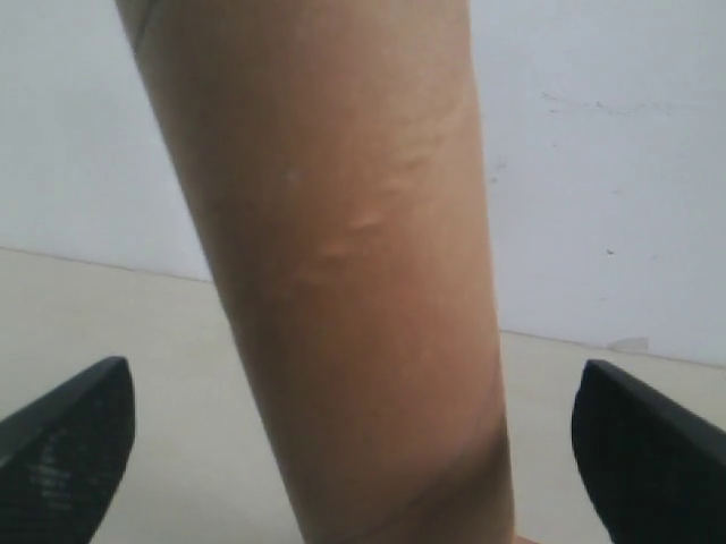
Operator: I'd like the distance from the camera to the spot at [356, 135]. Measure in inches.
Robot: The spot at [356, 135] sits about 2.8 inches away.
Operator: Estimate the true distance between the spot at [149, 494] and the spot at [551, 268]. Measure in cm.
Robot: They're about 28.1 centimeters apart.
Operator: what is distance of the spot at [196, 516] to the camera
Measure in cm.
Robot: 28.0 centimeters from the camera.
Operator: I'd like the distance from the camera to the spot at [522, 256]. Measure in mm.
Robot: Roughly 342 millimeters.
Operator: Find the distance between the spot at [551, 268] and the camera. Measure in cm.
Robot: Maybe 33.6 centimeters.
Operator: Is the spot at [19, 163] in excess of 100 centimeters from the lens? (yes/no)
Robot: No.
